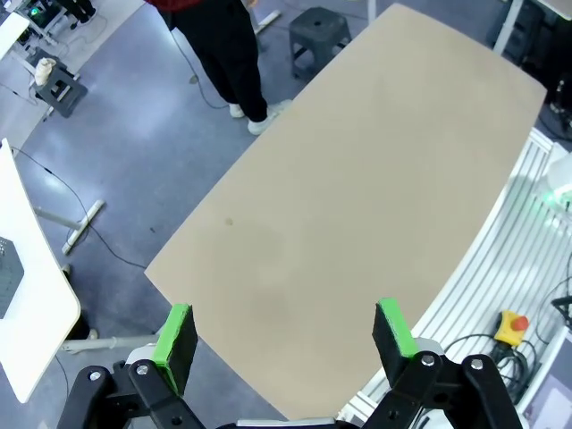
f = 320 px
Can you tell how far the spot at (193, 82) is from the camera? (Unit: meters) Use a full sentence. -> The camera is separated from the spot at (193, 82) by 2.131 m.
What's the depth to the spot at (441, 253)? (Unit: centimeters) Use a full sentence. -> The spot at (441, 253) lies at roughly 67.9 cm from the camera.
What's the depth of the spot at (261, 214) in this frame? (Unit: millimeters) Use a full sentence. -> In camera coordinates, the spot at (261, 214) has a depth of 790 mm.
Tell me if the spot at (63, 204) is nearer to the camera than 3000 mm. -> yep
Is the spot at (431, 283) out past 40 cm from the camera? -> yep
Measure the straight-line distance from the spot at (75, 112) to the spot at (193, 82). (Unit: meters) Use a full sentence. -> The actual distance between the spot at (75, 112) and the spot at (193, 82) is close to 1.258 m.
